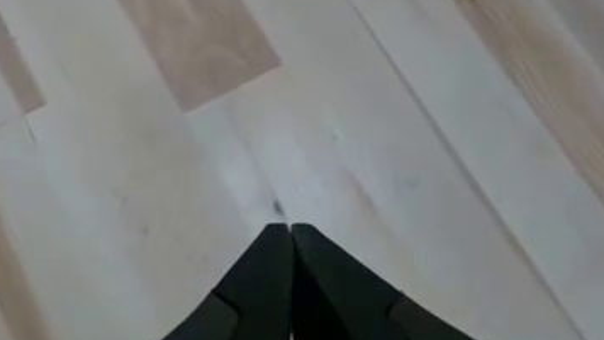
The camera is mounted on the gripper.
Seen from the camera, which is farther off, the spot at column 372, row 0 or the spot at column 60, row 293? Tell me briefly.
the spot at column 372, row 0
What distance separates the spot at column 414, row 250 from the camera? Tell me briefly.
20.9 centimeters from the camera.
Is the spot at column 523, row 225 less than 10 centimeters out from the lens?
Nope.
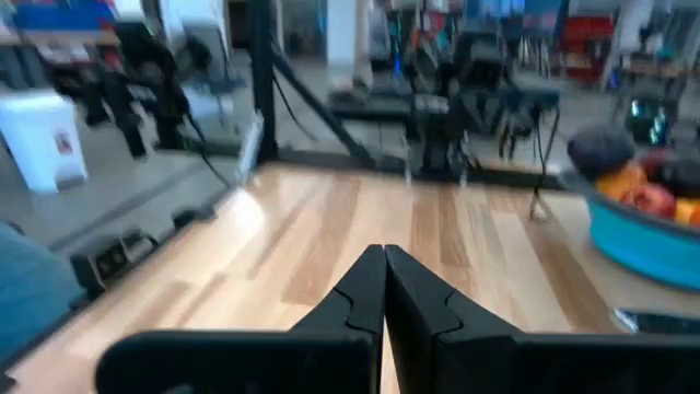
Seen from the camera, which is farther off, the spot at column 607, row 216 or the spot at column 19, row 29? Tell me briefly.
the spot at column 19, row 29
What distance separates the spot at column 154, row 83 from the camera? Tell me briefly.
67.0 centimeters from the camera.
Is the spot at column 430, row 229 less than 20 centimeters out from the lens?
Nope.
